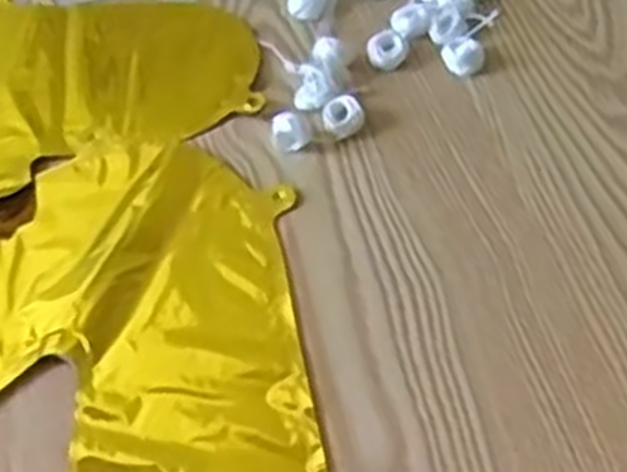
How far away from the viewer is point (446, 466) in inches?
15.64

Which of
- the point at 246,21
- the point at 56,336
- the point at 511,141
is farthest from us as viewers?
the point at 246,21

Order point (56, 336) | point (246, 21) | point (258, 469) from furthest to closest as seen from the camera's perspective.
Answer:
1. point (246, 21)
2. point (56, 336)
3. point (258, 469)

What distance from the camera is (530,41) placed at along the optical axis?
547 millimetres

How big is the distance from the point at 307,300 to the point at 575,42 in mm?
220

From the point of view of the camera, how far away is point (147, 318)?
1.478 feet

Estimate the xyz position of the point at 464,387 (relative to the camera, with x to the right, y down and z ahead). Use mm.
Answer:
(63, 62, 418)

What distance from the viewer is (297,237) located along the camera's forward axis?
1.554ft

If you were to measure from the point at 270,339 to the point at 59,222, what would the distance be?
0.413ft

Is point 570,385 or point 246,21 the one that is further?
point 246,21

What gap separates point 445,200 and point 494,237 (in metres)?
0.032

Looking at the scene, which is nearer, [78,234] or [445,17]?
[78,234]

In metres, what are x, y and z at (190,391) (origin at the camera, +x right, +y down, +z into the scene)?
(-0.051, 0.065, 0.426)

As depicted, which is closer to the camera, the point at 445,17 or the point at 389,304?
the point at 389,304

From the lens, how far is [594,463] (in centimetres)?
39.1

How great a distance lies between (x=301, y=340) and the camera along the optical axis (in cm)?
43.8

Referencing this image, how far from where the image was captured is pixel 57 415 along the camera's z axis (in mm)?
424

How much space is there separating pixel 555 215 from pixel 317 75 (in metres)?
0.145

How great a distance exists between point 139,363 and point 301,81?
0.601 feet

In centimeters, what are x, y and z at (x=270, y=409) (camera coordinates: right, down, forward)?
(-1.8, 7.1, 41.8)

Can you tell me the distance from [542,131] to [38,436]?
0.278 m

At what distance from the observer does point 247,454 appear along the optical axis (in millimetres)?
406

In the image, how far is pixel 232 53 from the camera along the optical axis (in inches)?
21.91
